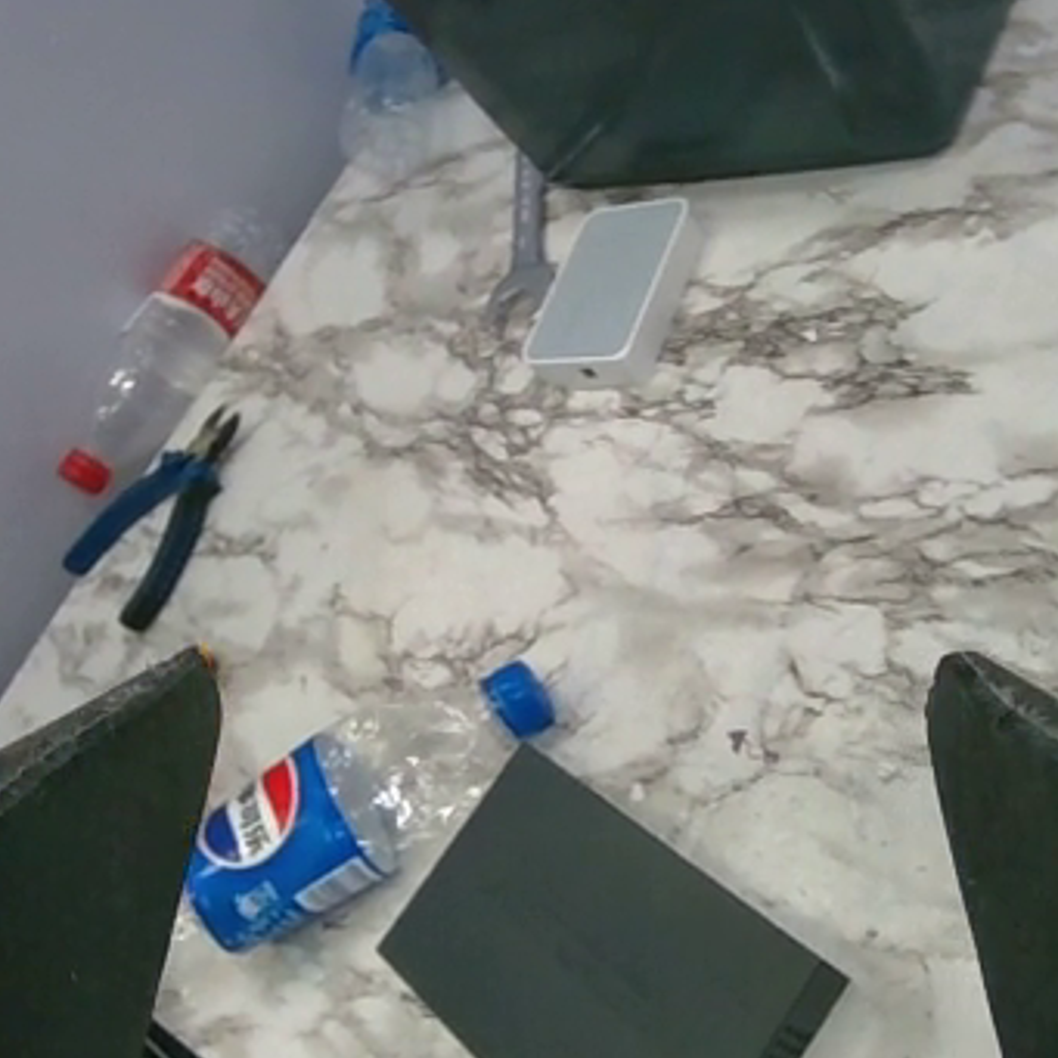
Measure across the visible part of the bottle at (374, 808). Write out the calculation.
Actual size ≈ 6.1 cm
Endpoints: (327, 729), (400, 852)
Size in the image = √((400 − 327)² + (852 − 729)²) = 143 px
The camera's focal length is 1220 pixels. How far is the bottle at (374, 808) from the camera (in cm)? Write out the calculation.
Depth = focal length × actual size ÷ size in the image = 1220 × 6.1 ÷ 143 = 52.0 cm
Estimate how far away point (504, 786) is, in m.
0.48
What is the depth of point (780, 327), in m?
0.57
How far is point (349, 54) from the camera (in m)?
0.93
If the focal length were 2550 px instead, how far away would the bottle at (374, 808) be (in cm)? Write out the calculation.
Depth = focal length × actual size ÷ size in the image = 2550 × 6.1 ÷ 143 = 108.8 cm
